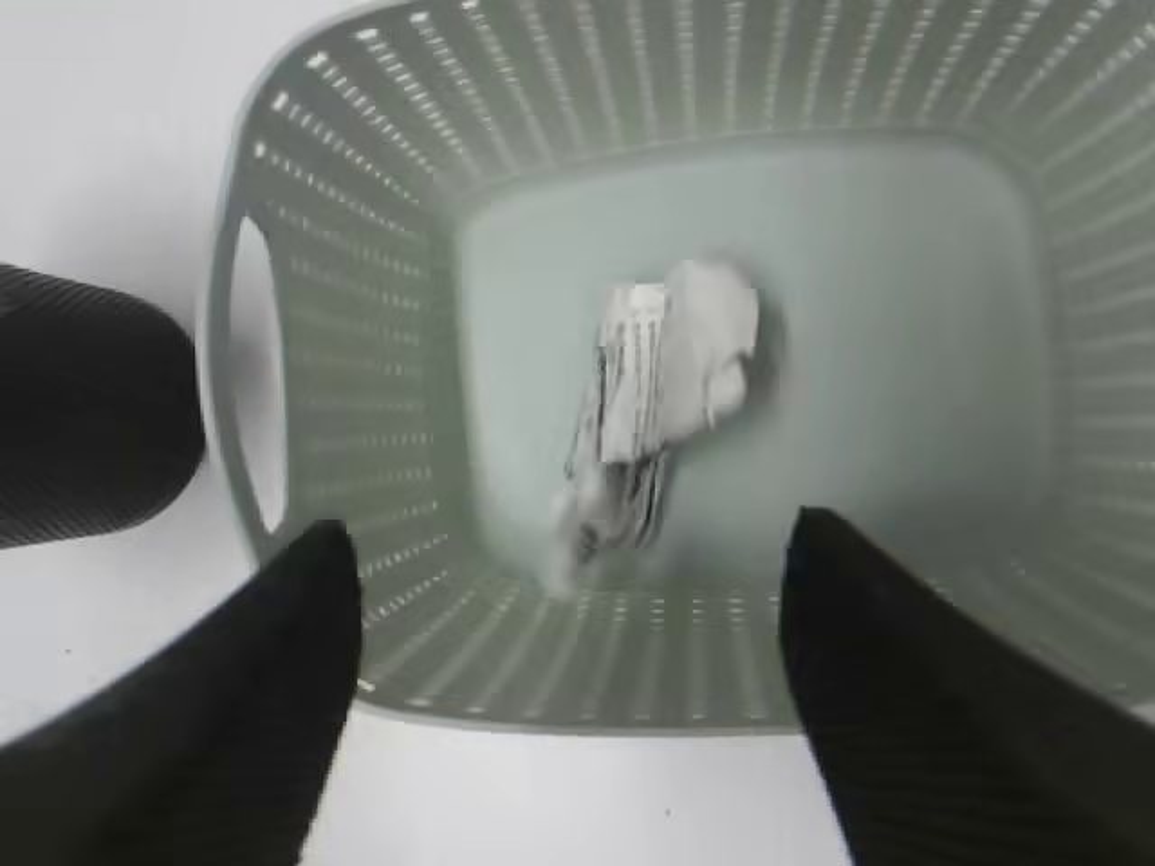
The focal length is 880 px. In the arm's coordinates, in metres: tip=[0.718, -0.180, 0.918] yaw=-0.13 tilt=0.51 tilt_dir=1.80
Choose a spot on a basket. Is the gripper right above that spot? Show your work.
Basket: at (323, 271)
Where the gripper would land: (652, 509)
Gap right in the picture ≈ -0.072 m
Gap up in the picture ≈ 0.060 m
Picture right, in the arm's axes = (cos(yaw), sin(yaw)) = (cos(-0.13), sin(-0.13)) = (0.992, -0.130)
Picture up, in the arm's axes = (-sin(yaw), cos(yaw)) = (0.130, 0.992)
Move = gap right × picture right + gap up × picture up = -0.072 × (0.992, -0.130) + 0.060 × (0.130, 0.992) = (-0.064, 0.069) m
New position = tip + move = (0.718, -0.180) + (-0.064, 0.069) = (0.654, -0.111) m
Length of the move = √((-0.064)² + 0.069²) = 0.094 m
Lined up (within 0.02 m)? 0.094 ≥ 0.02, so no
